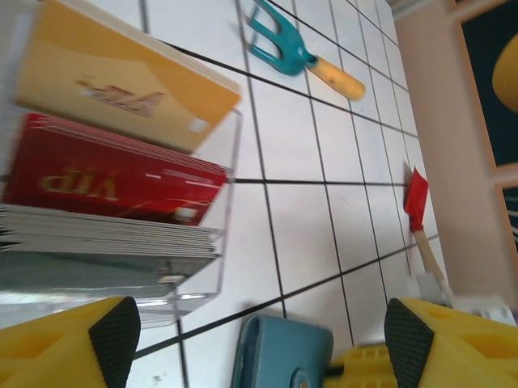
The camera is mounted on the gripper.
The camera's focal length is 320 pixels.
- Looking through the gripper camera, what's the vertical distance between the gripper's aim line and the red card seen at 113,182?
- Up: 1.7 cm
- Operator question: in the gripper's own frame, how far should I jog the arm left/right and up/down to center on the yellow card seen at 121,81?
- Left: 5.9 cm, up: 5.6 cm
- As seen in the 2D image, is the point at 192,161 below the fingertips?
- No
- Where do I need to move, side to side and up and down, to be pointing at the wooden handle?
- Right: 9.4 cm, up: 2.8 cm
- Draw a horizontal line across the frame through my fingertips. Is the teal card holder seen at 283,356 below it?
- Yes
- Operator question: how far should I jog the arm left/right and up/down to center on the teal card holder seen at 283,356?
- Right: 1.7 cm, down: 13.9 cm
